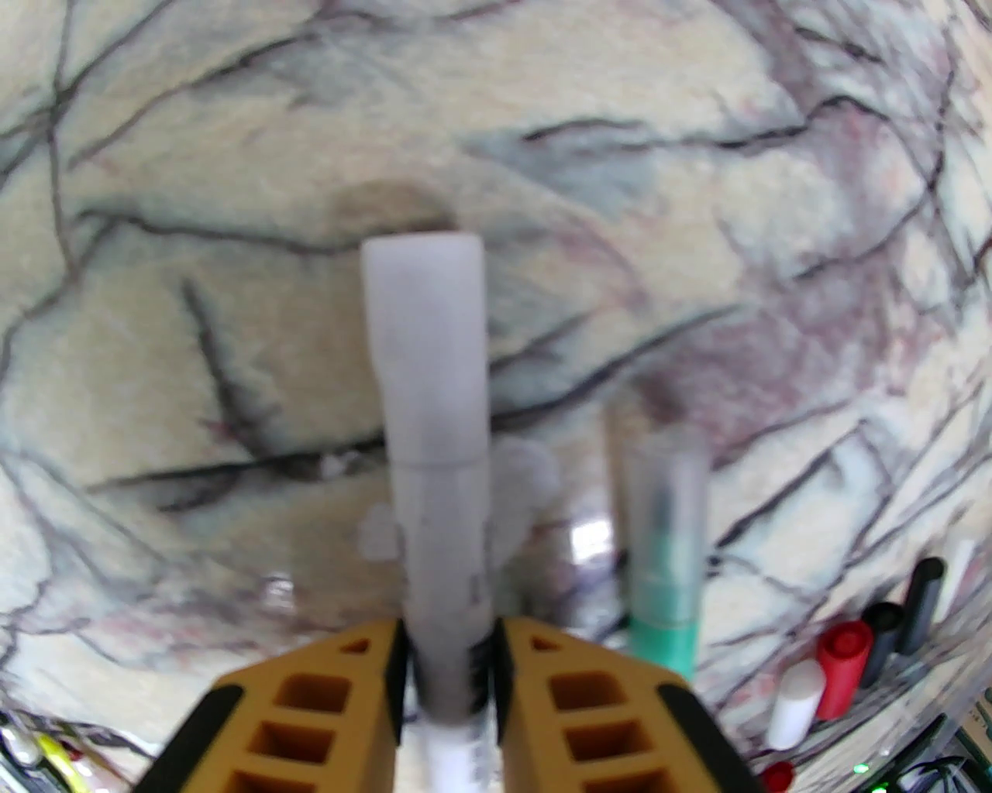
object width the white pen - 0.015m
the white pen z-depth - 0.073m
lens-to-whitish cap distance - 0.066m
